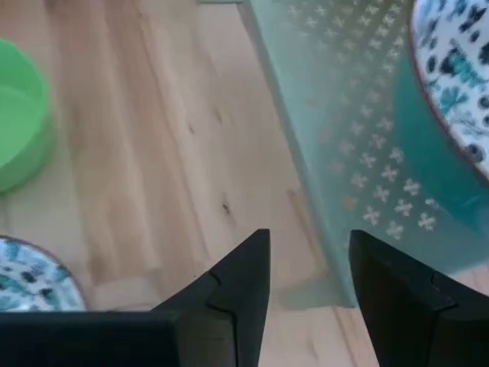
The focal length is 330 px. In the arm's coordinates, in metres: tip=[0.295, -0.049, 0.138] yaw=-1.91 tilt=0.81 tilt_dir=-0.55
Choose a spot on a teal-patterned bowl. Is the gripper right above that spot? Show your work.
Teal-patterned bowl: pixel (8, 276)
Spot straight below the gripper: (248, 296)
Gap right in the image ≈ -0.144 m
Gap up in the image ≈ 0.004 m
Image right, in the arm's axes = (cos(yaw), sin(yaw)) = (cos(-1.91), sin(-1.91)) = (-0.333, -0.943)
Image up, in the arm's axes = (-sin(yaw), cos(yaw)) = (0.943, -0.333)
Move = gap right × image right + gap up × image up = -0.144 × (-0.333, -0.943) + 0.004 × (0.943, -0.333) = (0.052, 0.134) m
Goal = tip + move = (0.295, -0.049) + (0.052, 0.134) = (0.347, 0.085) m
Length of the move = √(0.052² + 0.134²) = 0.144 m
Lined up (within 0.02 m)? 0.144 ≥ 0.02, so no
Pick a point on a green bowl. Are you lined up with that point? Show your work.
Green bowl: pixel (2, 133)
Spot straight below the gripper: (248, 296)
Gap right in the image ≈ -0.190 m
Gap up in the image ≈ 0.111 m
Image right, in the arm's axes = (cos(yaw), sin(yaw)) = (cos(-1.91), sin(-1.91)) = (-0.333, -0.943)
Image up, in the arm's axes = (-sin(yaw), cos(yaw)) = (0.943, -0.333)
Move = gap right × image right + gap up × image up = -0.190 × (-0.333, -0.943) + 0.111 × (0.943, -0.333) = (0.168, 0.142) m
Goal = tip + move = (0.295, -0.049) + (0.168, 0.142) = (0.463, 0.093) m
Length of the move = √(0.168² + 0.142²) = 0.220 m
Lined up (within 0.02 m)? 0.220 ≥ 0.02, so no
